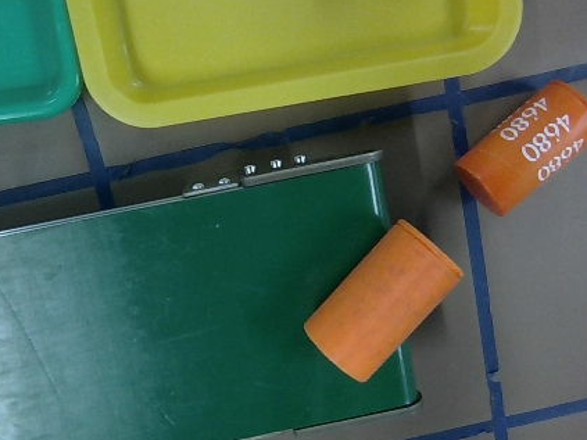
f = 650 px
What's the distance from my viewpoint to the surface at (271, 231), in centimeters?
36.4 centimeters
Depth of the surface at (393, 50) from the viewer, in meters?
0.415 meters
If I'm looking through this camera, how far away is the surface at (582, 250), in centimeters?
45.7 centimeters
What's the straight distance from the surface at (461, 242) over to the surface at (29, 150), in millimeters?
293 millimeters
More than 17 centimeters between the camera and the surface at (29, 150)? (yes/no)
Yes
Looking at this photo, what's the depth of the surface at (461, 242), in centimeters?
44.8 centimeters
